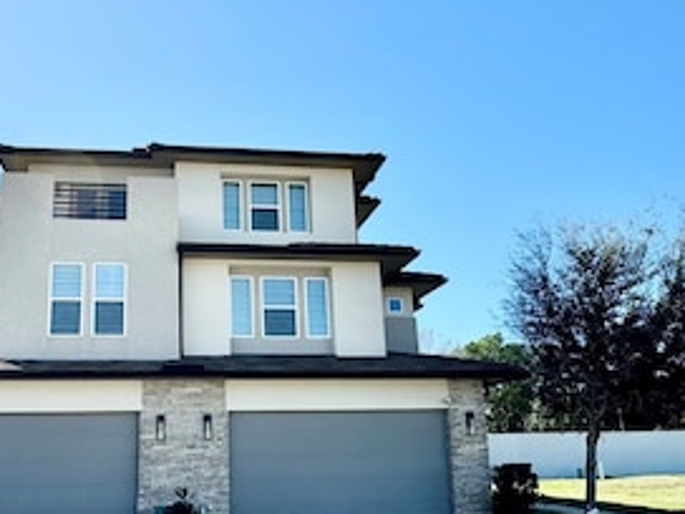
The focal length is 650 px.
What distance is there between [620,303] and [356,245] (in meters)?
6.57

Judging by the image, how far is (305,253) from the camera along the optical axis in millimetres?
17022

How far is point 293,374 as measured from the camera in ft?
49.2

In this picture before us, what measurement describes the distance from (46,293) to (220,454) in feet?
19.6

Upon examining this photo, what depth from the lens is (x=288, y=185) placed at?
18.9 metres

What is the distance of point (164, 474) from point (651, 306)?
1232 cm

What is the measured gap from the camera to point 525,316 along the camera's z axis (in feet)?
59.0

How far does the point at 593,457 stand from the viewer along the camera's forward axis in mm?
17240

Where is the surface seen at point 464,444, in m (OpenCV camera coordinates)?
(2.83, 4.68, 16.24)

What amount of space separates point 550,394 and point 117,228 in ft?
39.9

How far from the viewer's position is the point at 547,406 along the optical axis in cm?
1844

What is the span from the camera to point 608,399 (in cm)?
1738

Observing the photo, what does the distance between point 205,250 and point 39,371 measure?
5.17 meters

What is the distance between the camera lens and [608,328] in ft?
56.4

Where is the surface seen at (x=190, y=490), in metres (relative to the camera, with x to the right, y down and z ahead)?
(-3.53, 5.33, 14.03)

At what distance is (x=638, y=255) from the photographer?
1751 centimetres

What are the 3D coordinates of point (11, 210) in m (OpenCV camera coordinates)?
(-8.55, -1.16, 15.83)

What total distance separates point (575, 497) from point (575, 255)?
11035 millimetres
